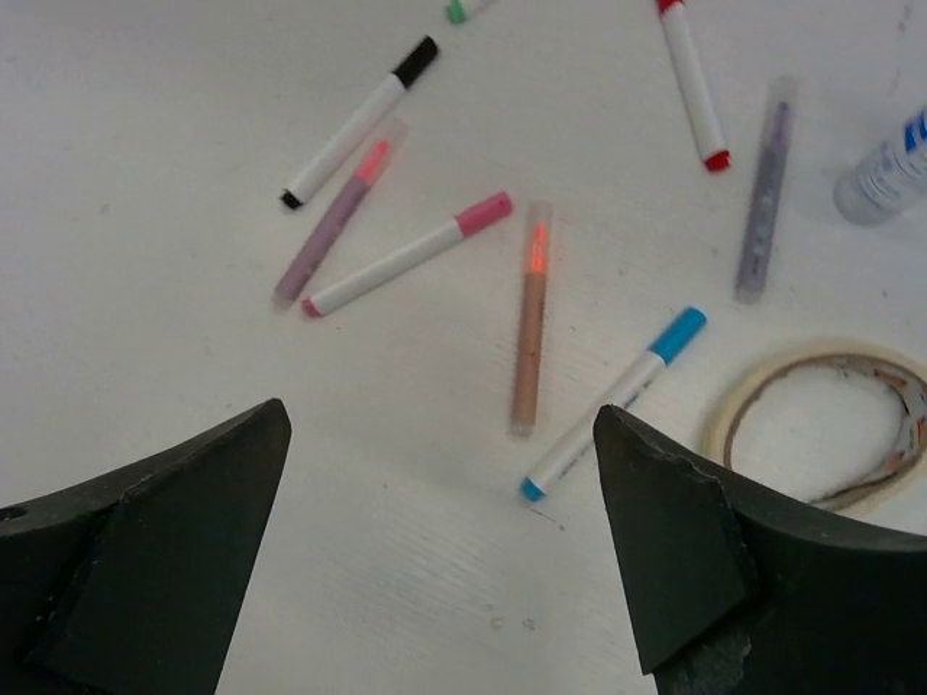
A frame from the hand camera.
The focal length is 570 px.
Looking down the gripper's axis, how far ahead of the tips is the orange pen at 539,213 in centimeters? Tell me briefly.
Answer:
Roughly 15.9 centimeters.
what's the side-to-side gap from the fingers to the pink-capped marker at 494,209
In centimeters, please. Tell me briefly.
Answer:
Looks like 2.1 centimeters right.
Is 50 centimeters more than the distance from the fingertips to the purple pen at 378,158?
Answer:
Yes
